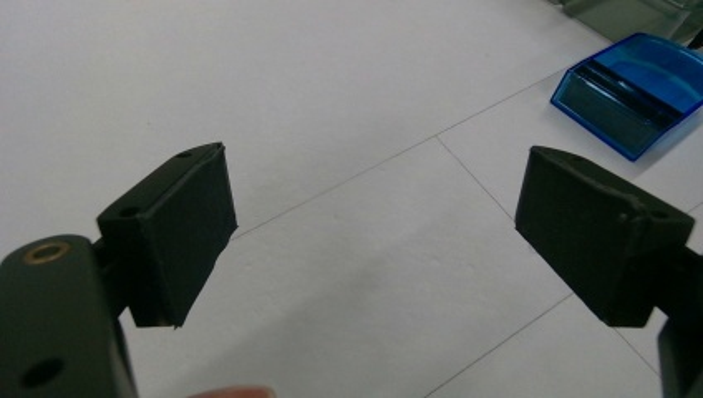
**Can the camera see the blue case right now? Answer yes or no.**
yes

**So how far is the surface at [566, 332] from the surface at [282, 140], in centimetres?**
15.2 centimeters

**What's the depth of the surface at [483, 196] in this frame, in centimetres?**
16.5 centimeters

